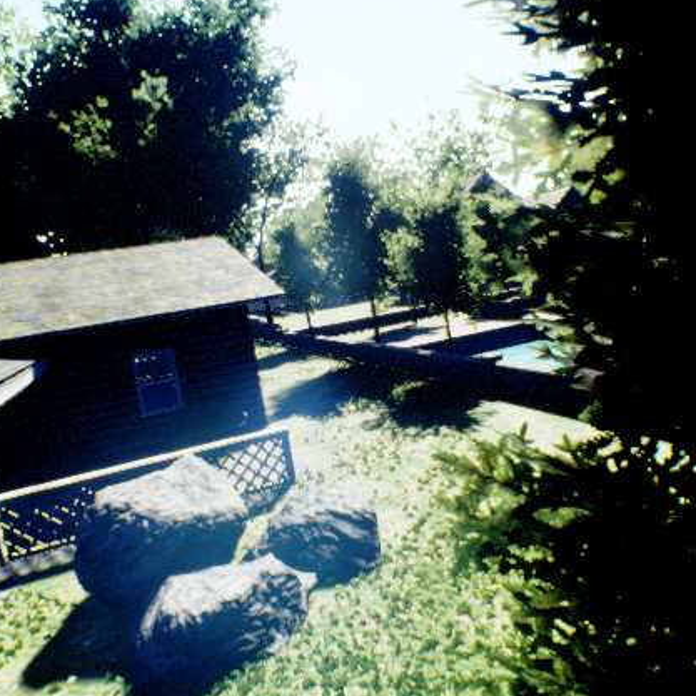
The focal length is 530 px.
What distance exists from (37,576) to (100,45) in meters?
55.5

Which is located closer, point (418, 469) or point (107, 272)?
point (418, 469)

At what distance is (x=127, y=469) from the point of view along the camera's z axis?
8718 millimetres

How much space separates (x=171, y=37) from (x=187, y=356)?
47983 millimetres

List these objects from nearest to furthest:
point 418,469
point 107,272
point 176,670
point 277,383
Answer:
point 176,670
point 418,469
point 107,272
point 277,383

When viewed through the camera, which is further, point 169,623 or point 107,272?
point 107,272

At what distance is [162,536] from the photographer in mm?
6211

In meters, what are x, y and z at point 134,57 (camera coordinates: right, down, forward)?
(-19.89, -26.99, 47.58)

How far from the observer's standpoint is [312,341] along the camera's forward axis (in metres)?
27.9

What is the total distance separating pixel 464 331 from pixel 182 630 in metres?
23.5

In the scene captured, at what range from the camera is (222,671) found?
5.19 m

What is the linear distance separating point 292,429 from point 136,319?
4787 mm

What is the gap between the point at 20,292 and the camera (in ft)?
43.8

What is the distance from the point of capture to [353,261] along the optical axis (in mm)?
22790

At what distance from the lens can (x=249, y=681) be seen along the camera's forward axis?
5.10m

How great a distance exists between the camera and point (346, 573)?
6695mm

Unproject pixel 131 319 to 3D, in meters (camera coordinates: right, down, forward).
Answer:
(-4.77, -0.63, 11.36)

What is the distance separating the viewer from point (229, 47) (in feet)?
161

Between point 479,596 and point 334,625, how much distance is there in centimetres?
161

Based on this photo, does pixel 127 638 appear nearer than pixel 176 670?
No

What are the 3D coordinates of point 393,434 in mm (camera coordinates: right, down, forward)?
(964, 1916, 12033)

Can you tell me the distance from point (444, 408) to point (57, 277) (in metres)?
11.3

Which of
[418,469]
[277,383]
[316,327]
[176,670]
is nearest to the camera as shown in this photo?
[176,670]
